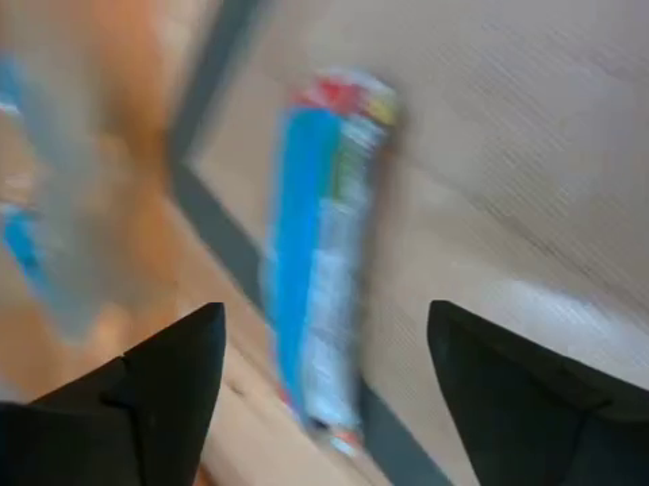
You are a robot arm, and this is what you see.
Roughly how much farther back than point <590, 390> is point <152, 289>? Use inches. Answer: 6.1 inches
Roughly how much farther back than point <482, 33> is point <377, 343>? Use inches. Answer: 1.8 inches
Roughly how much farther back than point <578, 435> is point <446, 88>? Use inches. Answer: 2.8 inches
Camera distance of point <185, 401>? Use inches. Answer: 3.0 inches
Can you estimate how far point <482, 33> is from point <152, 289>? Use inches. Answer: 7.2 inches
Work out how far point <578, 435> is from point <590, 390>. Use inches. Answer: 0.3 inches
